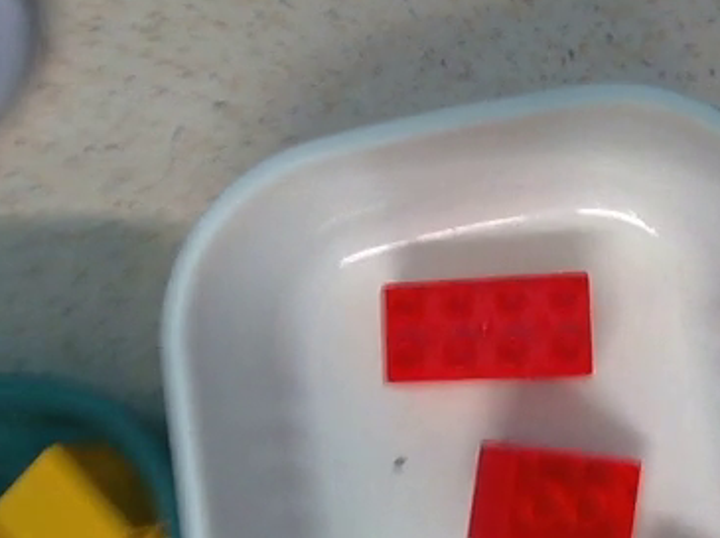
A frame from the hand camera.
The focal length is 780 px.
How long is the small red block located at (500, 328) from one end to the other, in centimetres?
6.3
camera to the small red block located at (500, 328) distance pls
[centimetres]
23.6
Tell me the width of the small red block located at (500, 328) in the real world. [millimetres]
31
